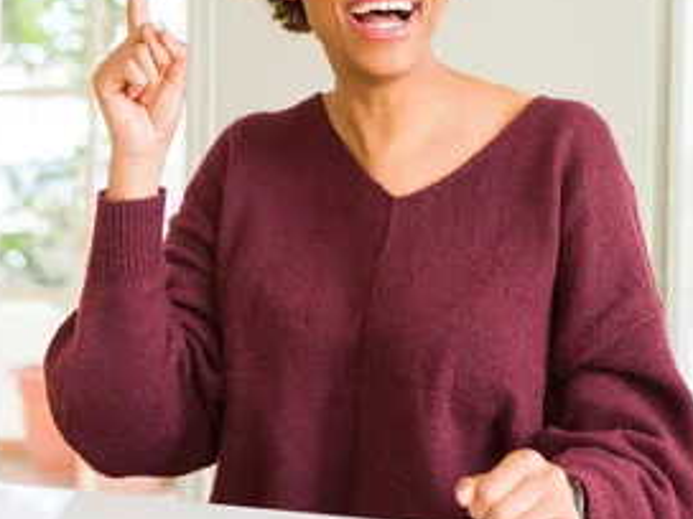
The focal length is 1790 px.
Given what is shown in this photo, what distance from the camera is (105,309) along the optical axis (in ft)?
4.67

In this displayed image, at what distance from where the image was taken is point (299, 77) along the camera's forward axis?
256 cm

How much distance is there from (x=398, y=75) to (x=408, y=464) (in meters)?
0.32

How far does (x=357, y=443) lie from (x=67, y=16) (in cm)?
692

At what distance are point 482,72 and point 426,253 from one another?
1.05 m

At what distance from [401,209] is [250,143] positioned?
179mm

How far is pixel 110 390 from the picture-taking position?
145 cm

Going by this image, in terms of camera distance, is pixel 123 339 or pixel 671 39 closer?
pixel 123 339

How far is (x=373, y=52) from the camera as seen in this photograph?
1.44 m

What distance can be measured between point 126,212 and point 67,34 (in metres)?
6.82

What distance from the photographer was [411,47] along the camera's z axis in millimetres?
1447

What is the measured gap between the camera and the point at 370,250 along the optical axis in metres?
1.46

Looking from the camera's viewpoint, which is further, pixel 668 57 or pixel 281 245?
pixel 668 57

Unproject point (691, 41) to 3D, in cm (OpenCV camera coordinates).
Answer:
(45, -29, 235)

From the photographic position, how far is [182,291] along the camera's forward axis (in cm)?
152

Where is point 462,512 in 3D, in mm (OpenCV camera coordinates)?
(90, 197, 1409)

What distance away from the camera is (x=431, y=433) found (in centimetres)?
140

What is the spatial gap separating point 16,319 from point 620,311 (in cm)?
665

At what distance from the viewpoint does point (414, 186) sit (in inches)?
58.0

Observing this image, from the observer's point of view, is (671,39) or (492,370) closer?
(492,370)

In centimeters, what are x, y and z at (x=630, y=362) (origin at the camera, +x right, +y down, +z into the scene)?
(22, 8, 137)
